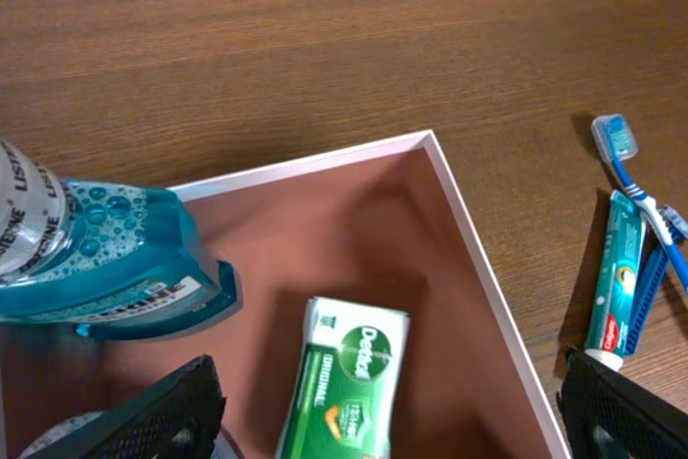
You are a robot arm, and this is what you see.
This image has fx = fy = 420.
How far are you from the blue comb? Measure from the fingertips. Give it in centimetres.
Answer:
approximately 25.4 cm
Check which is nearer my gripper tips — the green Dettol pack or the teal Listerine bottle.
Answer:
the teal Listerine bottle
